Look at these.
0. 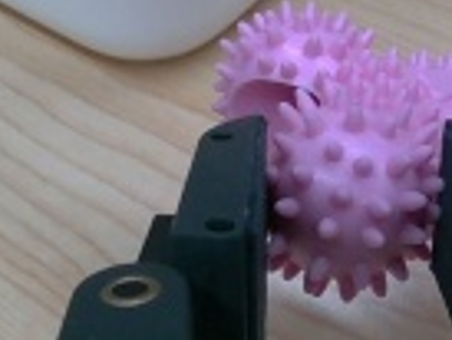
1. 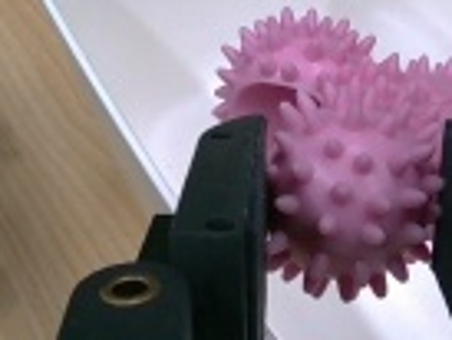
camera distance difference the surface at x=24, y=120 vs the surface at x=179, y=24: 4.7 cm
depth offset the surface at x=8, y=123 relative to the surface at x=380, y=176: 24.8 cm
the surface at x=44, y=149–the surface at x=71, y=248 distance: 5.5 cm
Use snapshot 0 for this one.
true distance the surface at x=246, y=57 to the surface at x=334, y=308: 6.4 cm
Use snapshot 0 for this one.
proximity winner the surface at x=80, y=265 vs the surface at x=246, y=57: the surface at x=246, y=57
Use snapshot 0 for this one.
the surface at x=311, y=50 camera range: 15.1 cm
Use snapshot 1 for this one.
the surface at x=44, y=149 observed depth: 34.1 cm
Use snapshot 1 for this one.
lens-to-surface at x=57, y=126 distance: 34.7 cm
